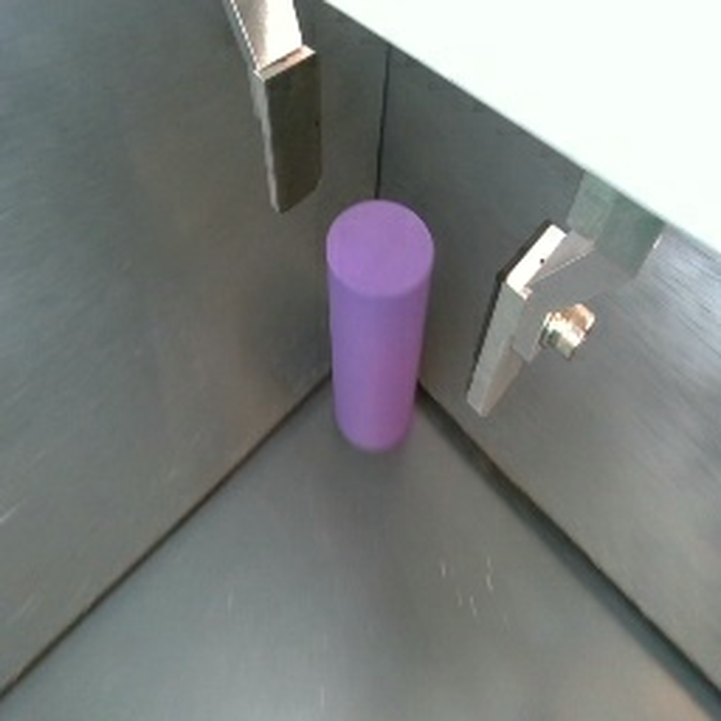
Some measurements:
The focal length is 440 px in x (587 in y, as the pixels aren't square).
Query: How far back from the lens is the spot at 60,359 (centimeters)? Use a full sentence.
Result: In camera coordinates, the spot at 60,359 has a depth of 21cm.
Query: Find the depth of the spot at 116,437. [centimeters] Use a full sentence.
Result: The spot at 116,437 has a depth from the camera of 22cm.
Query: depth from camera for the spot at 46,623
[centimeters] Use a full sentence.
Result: From where the picture was taken, the spot at 46,623 is about 21cm away.
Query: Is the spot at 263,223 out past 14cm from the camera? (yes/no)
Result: Yes
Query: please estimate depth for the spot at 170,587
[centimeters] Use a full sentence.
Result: The spot at 170,587 lies at roughly 23cm from the camera.
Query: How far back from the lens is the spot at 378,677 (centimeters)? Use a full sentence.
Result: The spot at 378,677 has a depth from the camera of 21cm.
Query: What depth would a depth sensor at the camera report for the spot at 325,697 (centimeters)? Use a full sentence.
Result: The distance from the camera to the spot at 325,697 is 21cm.
